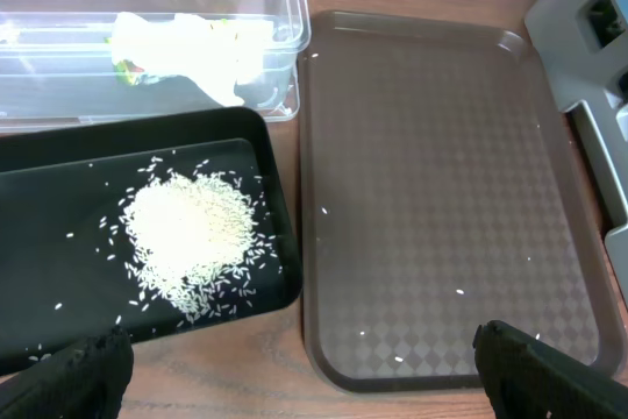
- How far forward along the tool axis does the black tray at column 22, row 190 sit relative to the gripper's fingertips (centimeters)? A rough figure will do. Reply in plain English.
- Along where the gripper points, the separation between its tips and the black tray at column 22, row 190 is 23 cm.
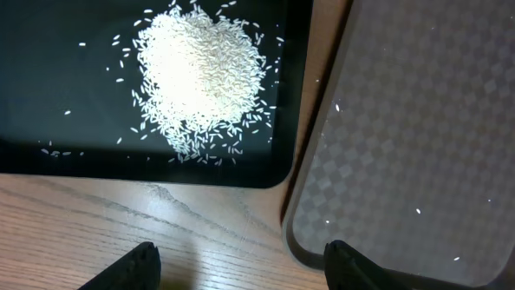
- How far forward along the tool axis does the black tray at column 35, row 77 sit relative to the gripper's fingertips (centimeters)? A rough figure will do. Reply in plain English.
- Along where the gripper points, the separation between its tips and the black tray at column 35, row 77 is 17 cm.
